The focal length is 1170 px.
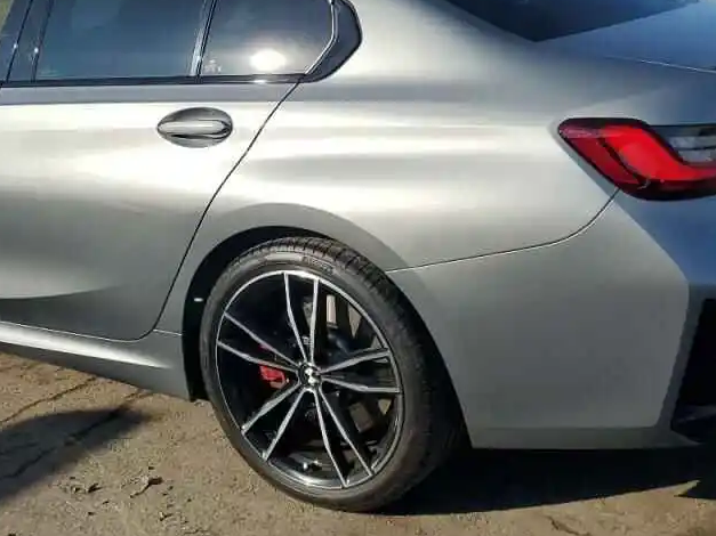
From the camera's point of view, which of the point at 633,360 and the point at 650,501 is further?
the point at 650,501

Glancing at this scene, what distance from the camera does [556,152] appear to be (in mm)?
2645

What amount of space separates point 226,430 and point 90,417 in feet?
2.48

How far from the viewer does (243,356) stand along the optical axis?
314 centimetres

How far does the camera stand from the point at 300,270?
297 centimetres

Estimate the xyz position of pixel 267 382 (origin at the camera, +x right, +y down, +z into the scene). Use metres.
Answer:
(-0.25, 0.31, 3.22)

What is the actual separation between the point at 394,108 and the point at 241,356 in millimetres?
798

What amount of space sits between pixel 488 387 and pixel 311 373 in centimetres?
49

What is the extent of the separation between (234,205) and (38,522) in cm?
104

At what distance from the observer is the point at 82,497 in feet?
10.9

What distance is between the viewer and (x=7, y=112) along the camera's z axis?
348cm

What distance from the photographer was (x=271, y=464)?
10.5ft

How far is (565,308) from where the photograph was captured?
8.79 feet

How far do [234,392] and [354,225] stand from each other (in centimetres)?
68

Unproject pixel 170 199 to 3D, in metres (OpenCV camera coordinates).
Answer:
(-0.50, -0.19, 3.12)

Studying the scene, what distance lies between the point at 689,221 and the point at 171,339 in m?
1.45

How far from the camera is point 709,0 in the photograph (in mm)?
3555

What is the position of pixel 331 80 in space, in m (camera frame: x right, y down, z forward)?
(-0.07, -0.48, 2.98)

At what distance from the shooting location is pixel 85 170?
10.8 feet

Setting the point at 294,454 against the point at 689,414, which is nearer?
the point at 689,414
